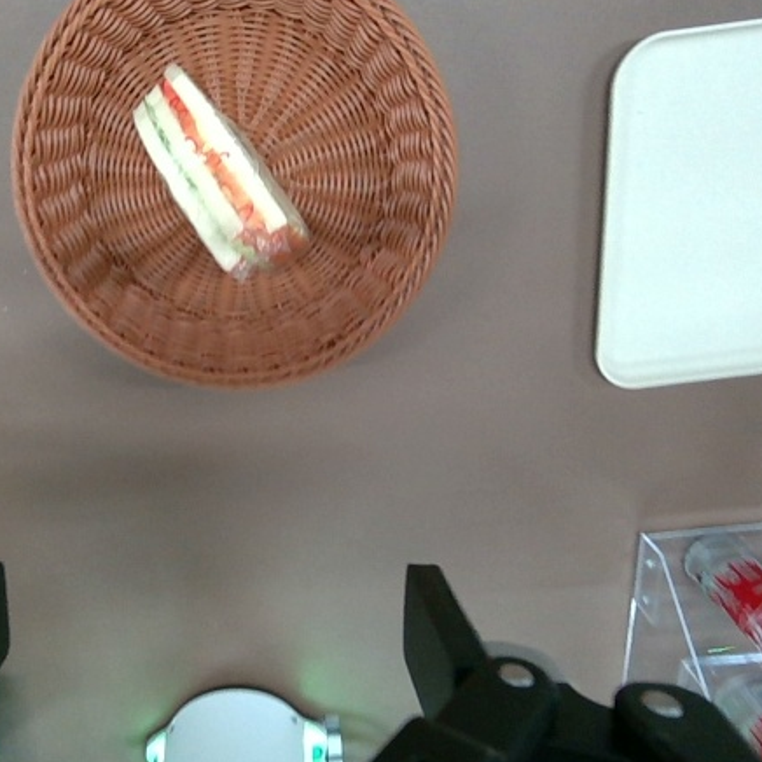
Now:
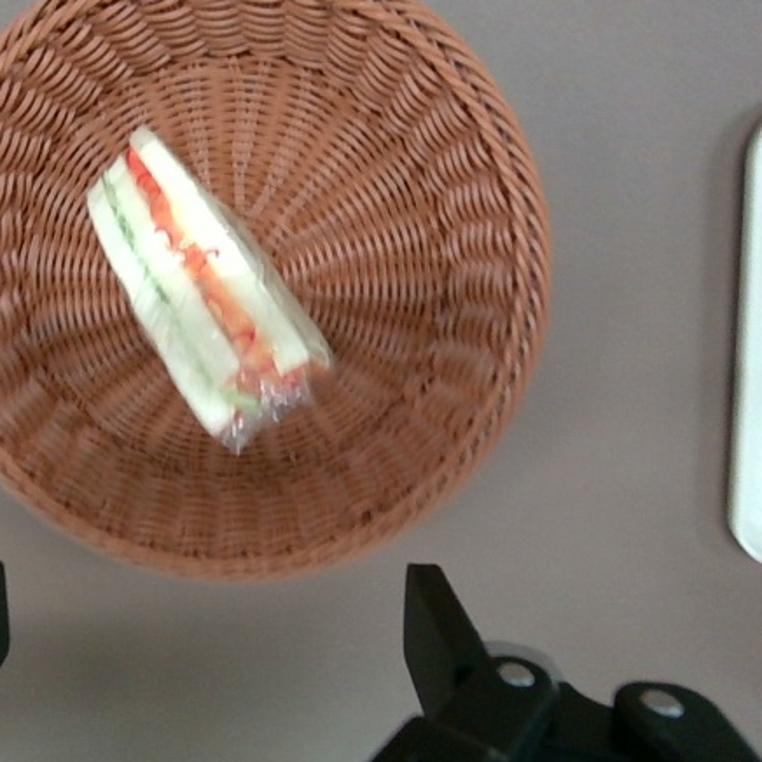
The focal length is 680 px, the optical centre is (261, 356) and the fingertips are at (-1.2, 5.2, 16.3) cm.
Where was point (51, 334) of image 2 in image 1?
[106, 215]
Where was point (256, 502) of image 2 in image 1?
[253, 336]
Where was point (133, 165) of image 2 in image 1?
[167, 91]
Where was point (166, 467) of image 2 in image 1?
[190, 312]
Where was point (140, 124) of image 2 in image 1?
[170, 61]
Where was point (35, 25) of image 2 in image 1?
out of view
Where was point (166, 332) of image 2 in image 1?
[195, 208]
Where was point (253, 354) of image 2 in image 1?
[252, 220]
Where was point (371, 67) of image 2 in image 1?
[335, 20]
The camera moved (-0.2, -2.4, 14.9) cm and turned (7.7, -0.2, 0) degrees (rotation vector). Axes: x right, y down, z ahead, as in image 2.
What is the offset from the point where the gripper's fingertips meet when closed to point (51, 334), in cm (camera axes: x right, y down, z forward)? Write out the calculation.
In image 1: (106, 215)
Lens distortion: small
Without the rotation = (106, 215) rotated by (-7.7, 0.2, 0) degrees = (111, 308)
Parallax in x = 111 - 51 = 60 px
Pixels from centre = 111 - 261 = -150 px
Depth = (focal length × move right - pixels from centre × move ahead) / parallax = (680 × (-0.2) - (-150) × 14.9) / 60 = (-136 - (-2235)) / 60 = 2099 / 60 = 35.0 cm
Right of the camera = (x - centre x) × depth / focal length = (51 - 261) × 35.0 / 680 = -10.8 cm
Down from the camera = (y - centre y) × depth / focal length = (334 - 356) × 35.0 / 680 = -1.1 cm
Offset = (right, down, depth) - fingertips = (-10.8, -1.1, 35.0) - (-1.2, 5.2, 16.3) = (-9.6, -6.3, 18.7) cm
Is that point where the fingertips would close? no
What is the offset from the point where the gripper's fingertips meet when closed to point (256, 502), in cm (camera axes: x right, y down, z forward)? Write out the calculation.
In image 1: (253, 336)
Lens distortion: small
Without the rotation = (253, 336) rotated by (-7.7, 0.2, 0) degrees = (255, 428)
Parallax in y = 428 - 502 = -74 px
Pixels from centre = 428 - 356 = 72 px
Depth = (focal length × move down - pixels from centre × move ahead) / parallax = (680 × (-2.4) - 72 × 14.9) / (-74) = (-1632 - 1072.8) / (-74) = -2704.8 / (-74) = 36.6 cm
Right of the camera = (x - centre x) × depth / focal length = (256 - 261) × 36.6 / 680 = -0.3 cm
Down from the camera = (y - centre y) × depth / focal length = (502 - 356) × 36.6 / 680 = 7.9 cm
Offset = (right, down, depth) - fingertips = (-0.3, 7.9, 36.6) - (-1.2, 5.2, 16.3) = (0.9, 2.7, 20.3) cm
Is that point where the fingertips would close? no
